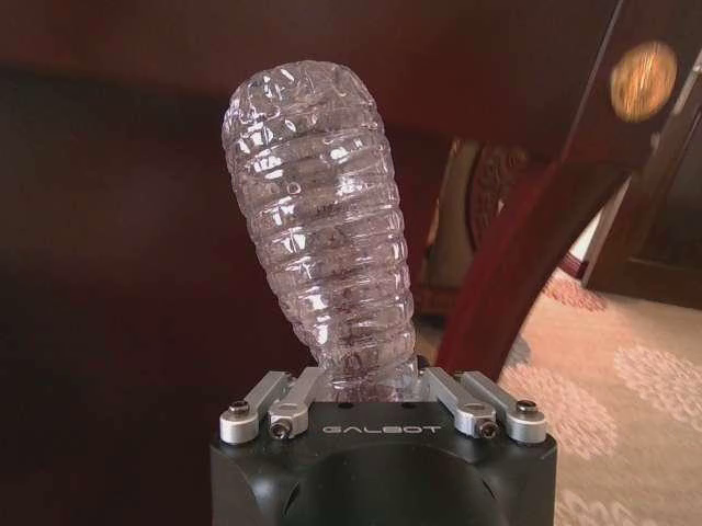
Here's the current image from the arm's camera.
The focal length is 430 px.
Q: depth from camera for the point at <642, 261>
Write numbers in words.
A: one thousand eight hundred twenty-eight millimetres
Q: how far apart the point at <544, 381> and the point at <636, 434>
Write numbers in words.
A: two hundred thirty-eight millimetres
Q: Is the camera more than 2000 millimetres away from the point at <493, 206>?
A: no
